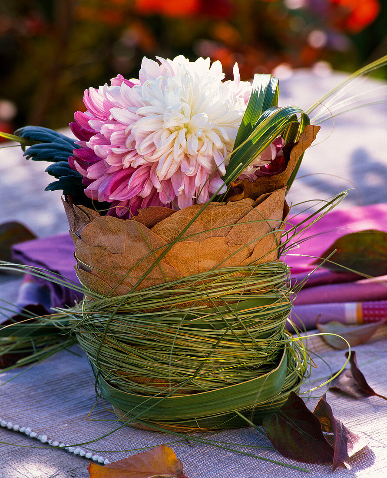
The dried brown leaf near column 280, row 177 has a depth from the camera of 40.3 centimetres.
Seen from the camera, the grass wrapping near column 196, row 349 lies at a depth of 40.0 centimetres.
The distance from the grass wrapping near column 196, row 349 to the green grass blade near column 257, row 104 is 13.0 centimetres.
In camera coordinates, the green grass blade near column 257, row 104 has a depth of 39.1 centimetres.
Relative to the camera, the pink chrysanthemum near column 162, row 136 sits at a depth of 37.6 centimetres.
